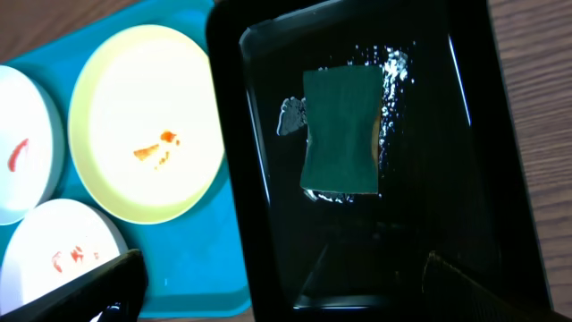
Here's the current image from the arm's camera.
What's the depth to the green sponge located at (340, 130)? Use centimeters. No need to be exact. 21
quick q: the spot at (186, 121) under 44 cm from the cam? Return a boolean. True
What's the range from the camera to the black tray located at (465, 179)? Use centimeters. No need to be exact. 21
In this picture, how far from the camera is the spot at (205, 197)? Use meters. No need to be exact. 0.28
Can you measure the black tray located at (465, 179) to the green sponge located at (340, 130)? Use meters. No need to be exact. 0.10
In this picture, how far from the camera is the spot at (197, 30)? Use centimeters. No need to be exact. 27
